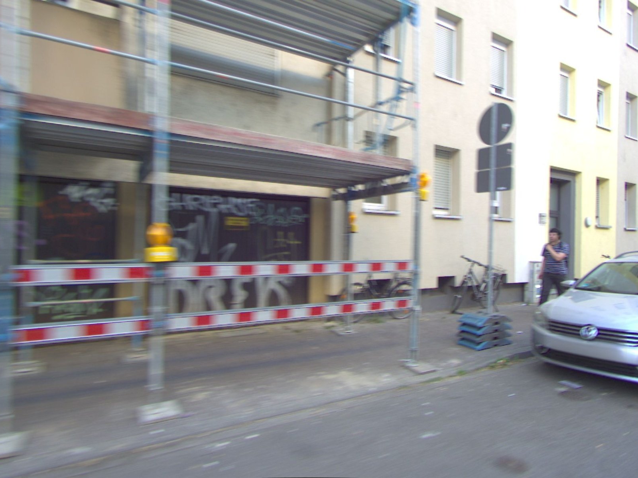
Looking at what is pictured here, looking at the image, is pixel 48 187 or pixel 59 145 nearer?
pixel 59 145

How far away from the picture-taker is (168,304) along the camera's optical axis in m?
5.68

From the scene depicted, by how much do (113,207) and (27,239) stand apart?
1302mm

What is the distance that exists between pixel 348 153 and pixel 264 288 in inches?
106

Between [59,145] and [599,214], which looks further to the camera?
[599,214]

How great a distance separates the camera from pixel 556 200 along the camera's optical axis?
11.4 m

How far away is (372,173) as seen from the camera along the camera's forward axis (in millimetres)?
5468

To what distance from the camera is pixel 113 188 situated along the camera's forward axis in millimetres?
5340

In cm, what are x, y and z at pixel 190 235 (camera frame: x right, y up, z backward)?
(-193, 5, -588)

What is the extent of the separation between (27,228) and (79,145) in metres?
1.02

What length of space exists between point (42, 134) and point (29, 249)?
158 cm

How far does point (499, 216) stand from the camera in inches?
365

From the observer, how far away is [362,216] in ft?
23.5

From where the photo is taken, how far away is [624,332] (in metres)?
4.06

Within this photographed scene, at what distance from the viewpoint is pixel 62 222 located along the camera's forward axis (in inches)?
198

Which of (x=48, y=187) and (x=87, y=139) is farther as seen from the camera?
(x=48, y=187)

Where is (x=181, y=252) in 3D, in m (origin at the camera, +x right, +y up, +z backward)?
(-2.05, -0.19, -5.80)

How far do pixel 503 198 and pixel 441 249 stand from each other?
101 inches

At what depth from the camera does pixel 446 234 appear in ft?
27.5

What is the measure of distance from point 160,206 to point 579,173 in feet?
36.8

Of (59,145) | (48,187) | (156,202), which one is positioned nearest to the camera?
(59,145)

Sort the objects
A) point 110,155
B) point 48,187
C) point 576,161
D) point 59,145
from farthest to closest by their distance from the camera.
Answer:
point 576,161
point 48,187
point 110,155
point 59,145

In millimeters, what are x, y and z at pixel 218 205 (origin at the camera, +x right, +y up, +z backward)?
(-1560, 493, -6078)
